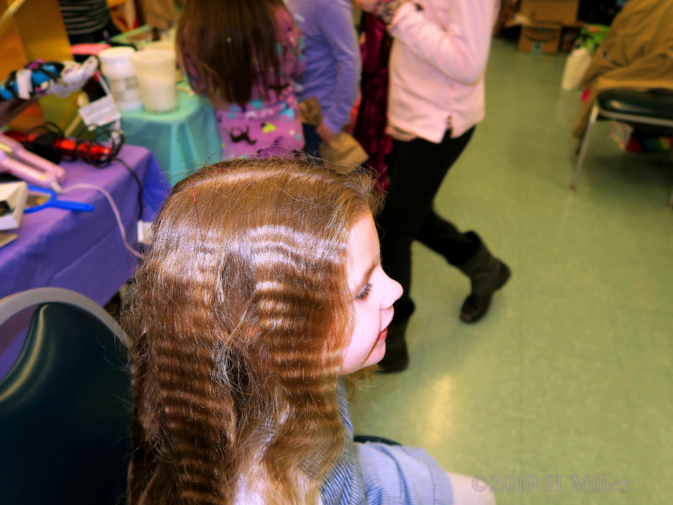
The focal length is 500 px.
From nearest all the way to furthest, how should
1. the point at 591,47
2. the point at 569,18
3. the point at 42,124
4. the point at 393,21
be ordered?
the point at 393,21
the point at 42,124
the point at 591,47
the point at 569,18

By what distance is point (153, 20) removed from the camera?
2.34 metres

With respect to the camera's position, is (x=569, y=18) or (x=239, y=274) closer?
(x=239, y=274)

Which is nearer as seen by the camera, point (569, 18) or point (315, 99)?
point (315, 99)

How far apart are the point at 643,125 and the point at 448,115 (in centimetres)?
168

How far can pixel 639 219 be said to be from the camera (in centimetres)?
232

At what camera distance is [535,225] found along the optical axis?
2.30 meters

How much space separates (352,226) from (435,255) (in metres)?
1.64

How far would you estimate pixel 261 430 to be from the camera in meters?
0.58

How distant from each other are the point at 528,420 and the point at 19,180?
155 cm

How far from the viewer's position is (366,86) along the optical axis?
1.96 metres

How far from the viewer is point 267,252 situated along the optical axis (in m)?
0.53

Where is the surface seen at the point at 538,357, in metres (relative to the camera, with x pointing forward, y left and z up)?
(1.68, -0.68, -0.35)

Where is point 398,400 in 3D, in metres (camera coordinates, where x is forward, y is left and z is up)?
(1.56, -0.20, -0.47)

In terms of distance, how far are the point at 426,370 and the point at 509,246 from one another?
2.64ft

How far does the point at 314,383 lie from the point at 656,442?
132cm

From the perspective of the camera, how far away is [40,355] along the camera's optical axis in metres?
0.68

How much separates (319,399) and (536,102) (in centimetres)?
340

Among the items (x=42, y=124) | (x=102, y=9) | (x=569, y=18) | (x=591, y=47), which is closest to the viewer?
(x=42, y=124)

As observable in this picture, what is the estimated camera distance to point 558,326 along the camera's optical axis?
1787 mm

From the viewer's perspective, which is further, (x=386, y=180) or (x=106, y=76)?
(x=386, y=180)

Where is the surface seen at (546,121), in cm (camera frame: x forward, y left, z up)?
(321, -135, 84)

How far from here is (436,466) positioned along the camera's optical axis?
2.96 feet
